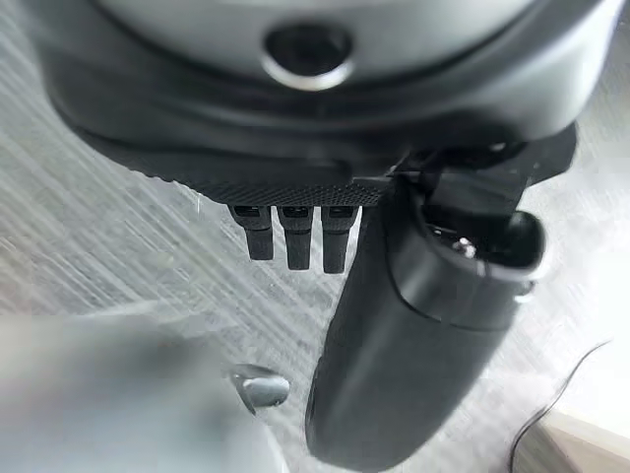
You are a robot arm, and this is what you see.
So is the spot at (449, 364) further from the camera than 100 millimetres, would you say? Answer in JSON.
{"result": false}
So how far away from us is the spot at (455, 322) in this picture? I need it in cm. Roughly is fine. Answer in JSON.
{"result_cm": 6}
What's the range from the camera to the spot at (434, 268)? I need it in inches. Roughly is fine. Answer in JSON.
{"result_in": 2}
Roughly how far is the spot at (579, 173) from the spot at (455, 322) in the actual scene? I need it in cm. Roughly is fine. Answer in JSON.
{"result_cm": 113}
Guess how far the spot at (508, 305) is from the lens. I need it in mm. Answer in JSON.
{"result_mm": 60}
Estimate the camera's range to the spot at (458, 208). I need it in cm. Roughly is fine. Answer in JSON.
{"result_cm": 6}
